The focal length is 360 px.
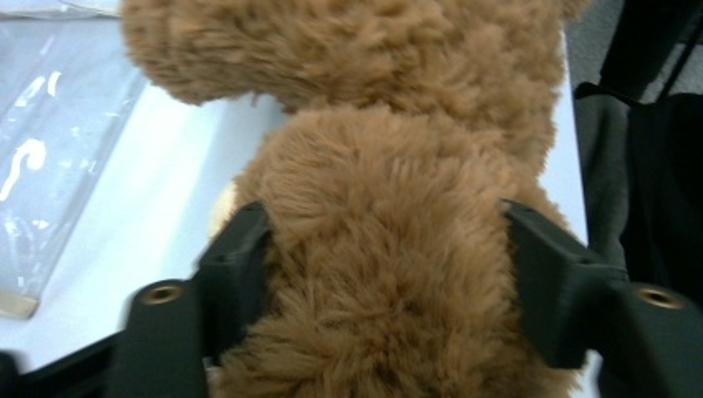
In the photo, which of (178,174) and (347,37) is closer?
(347,37)

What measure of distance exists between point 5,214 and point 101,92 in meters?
0.105

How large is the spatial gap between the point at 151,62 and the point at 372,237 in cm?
12.4

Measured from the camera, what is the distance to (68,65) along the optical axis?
285 millimetres

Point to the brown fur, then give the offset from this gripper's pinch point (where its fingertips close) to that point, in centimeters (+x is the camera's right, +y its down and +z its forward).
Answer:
(390, 274), offset (-0.1, 1.0, -3.2)

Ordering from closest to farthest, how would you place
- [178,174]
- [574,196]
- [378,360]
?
[378,360] → [574,196] → [178,174]

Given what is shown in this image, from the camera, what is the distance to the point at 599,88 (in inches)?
16.94

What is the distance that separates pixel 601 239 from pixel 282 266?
0.269 m

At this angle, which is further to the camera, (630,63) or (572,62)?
(572,62)

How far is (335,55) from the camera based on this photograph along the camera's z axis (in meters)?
0.117

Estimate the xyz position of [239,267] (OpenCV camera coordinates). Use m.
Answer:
(-0.022, 0.014, 0.071)

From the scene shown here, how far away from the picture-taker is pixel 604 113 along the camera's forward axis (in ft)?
1.100

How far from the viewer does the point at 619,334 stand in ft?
0.203

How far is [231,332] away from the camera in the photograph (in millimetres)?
74

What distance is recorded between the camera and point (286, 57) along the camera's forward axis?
0.130 metres

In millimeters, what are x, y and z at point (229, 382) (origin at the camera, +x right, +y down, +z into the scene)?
(-25, 38, 75)

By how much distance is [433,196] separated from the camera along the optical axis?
89 millimetres

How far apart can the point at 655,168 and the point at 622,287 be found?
0.917 feet
